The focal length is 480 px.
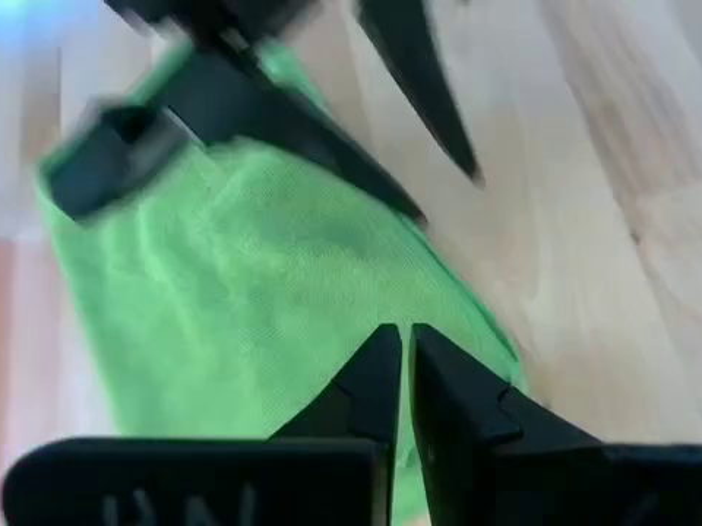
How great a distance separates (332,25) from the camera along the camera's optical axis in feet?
0.90

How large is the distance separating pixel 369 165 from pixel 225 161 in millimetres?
143

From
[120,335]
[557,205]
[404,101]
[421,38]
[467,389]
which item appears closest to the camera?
[467,389]

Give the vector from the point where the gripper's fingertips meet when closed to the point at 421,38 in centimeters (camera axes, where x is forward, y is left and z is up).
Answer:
(3.4, -0.9, 8.8)

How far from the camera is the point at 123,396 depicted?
273 millimetres

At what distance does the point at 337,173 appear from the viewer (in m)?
0.16

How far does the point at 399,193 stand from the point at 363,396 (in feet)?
0.35

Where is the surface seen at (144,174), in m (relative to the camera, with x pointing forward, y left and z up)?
(0.158, 0.069, 0.029)

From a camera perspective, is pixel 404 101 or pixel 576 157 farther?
pixel 404 101

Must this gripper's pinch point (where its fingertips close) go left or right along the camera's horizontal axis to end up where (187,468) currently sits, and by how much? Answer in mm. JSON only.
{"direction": "left", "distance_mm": 24}

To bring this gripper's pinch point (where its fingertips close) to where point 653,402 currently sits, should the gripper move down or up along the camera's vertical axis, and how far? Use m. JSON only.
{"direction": "down", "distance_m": 0.031}

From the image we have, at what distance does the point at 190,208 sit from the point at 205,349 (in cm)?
8.5

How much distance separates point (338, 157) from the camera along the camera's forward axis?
0.516ft

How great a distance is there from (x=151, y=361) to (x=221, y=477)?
0.26 m

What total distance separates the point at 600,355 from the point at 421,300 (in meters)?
0.07

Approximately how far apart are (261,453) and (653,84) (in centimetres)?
22.6

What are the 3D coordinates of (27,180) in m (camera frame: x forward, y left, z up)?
(0.367, 0.250, 0.064)

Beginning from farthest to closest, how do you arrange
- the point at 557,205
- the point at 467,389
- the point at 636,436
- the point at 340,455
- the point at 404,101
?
the point at 404,101 > the point at 557,205 > the point at 636,436 > the point at 467,389 > the point at 340,455

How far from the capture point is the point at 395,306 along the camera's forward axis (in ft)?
0.71

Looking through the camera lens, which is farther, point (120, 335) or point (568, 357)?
point (120, 335)

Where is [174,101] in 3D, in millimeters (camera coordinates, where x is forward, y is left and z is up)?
(151, 56, 51)

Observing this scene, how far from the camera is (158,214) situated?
291 millimetres

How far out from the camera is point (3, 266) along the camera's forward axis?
35.2 cm

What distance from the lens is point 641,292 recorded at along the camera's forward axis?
0.18 meters

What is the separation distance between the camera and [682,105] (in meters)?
0.19

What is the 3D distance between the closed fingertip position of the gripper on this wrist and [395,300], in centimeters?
10.7

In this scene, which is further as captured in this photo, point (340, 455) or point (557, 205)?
point (557, 205)
